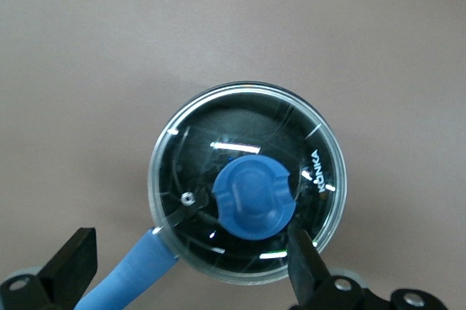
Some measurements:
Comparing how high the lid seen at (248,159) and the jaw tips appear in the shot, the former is higher.
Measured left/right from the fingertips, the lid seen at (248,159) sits 34 mm to the right.
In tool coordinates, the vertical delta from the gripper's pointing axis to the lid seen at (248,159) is 22 mm up.
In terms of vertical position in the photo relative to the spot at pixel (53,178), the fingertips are further down.
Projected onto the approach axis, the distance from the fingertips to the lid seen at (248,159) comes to 71 mm.
